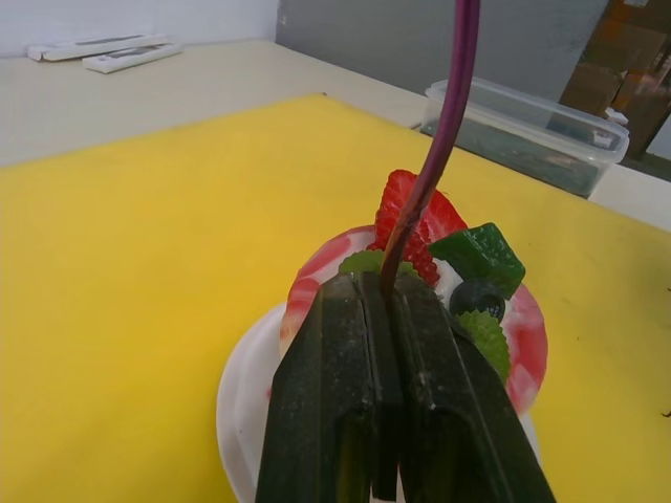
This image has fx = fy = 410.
**What's the depth of the spot at pixel (380,275) in this frame in centimetres? Digits only.**
8.6

**If I'm looking through this camera, how far away is the spot at pixel (196,133) in centimetres? Digits only.**
35.4

**distance camera the spot at pixel (17,423)
I need it in centimetres. Digits only.**
13.6

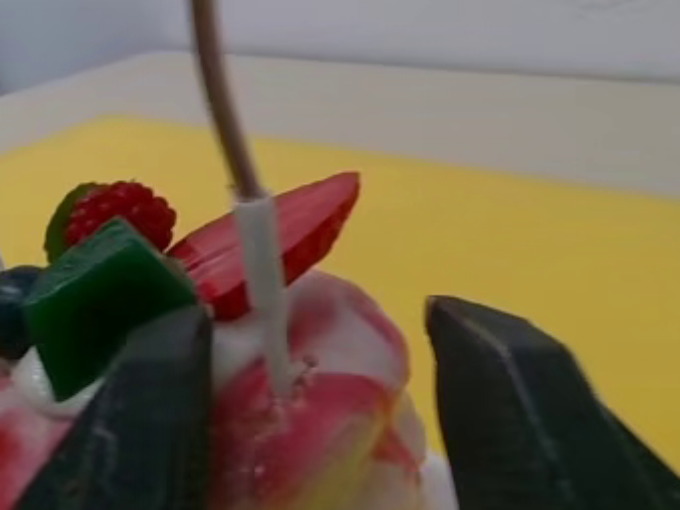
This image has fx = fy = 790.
**What's the depth of the spot at pixel (580,9) in this frame in centimetres? Digits only.**
60.1

**If I'm looking through this camera, how far away is the spot at pixel (215,398) in centimetres? Digits only.**
10.1

**distance camera the spot at pixel (348,298)
I need it in centimetres. Digits only.**
12.4

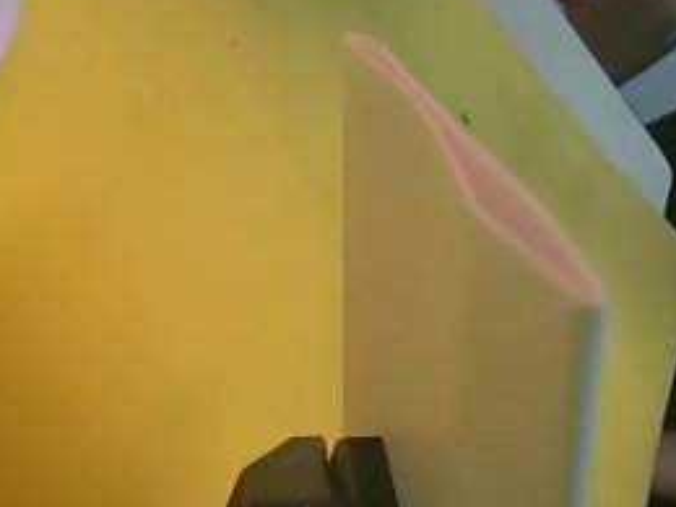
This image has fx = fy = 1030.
**What's the depth of the spot at pixel (113,232) in this frame in centimetres? Digits only.**
15.7

**If I'm looking through this camera, how far away is the spot at pixel (32,300) in centimetres? Digits only.**
13.7

**distance camera the spot at pixel (269,9)
I need it in centimetres. Digits only.**
25.0

